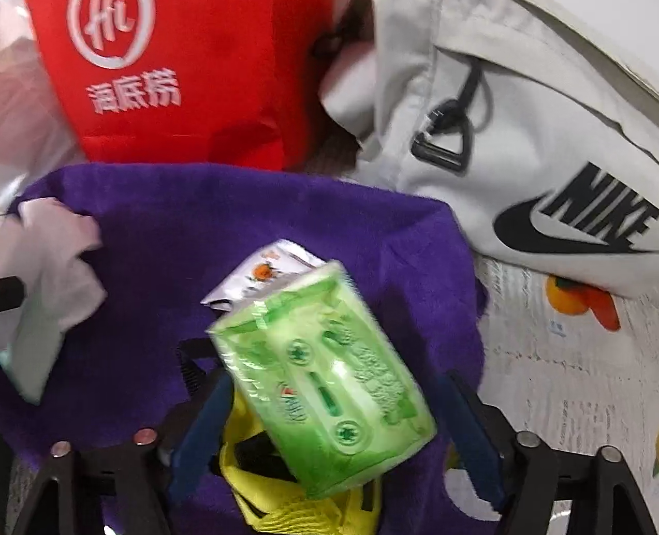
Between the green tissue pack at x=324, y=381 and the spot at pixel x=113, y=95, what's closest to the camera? the green tissue pack at x=324, y=381
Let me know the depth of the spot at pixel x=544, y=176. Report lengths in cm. 13.7 cm
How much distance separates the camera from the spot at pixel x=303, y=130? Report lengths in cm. 21.2 cm
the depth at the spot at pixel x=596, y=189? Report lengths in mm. 128 mm
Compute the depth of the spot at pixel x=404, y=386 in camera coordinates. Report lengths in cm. 10.1 cm
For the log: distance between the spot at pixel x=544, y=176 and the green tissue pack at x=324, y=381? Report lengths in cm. 15.0 cm
